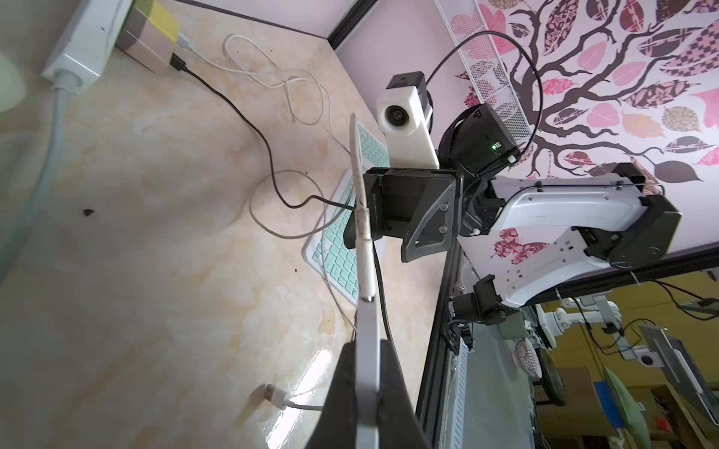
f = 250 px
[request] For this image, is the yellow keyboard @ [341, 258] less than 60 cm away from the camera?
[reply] yes
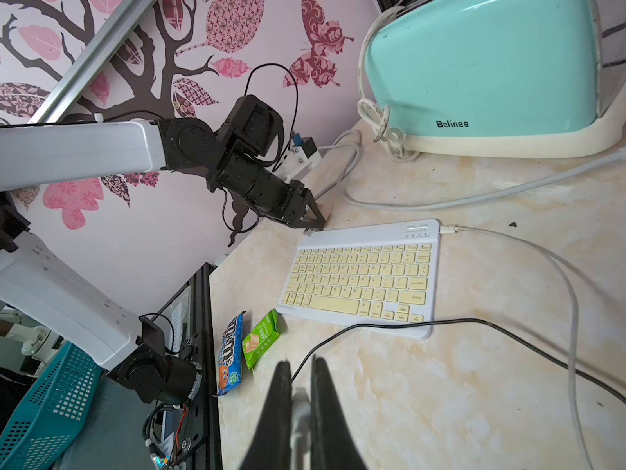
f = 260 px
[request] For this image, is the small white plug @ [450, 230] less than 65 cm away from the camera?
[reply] yes
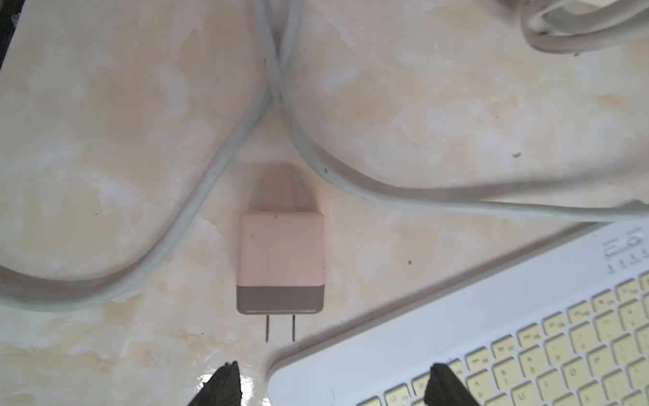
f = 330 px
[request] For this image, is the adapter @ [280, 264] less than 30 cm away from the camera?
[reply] yes
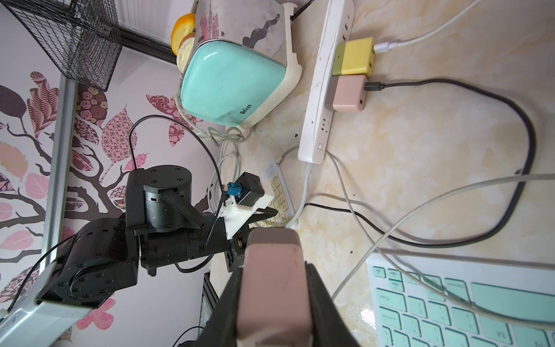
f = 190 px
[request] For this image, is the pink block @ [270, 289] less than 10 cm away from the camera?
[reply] yes
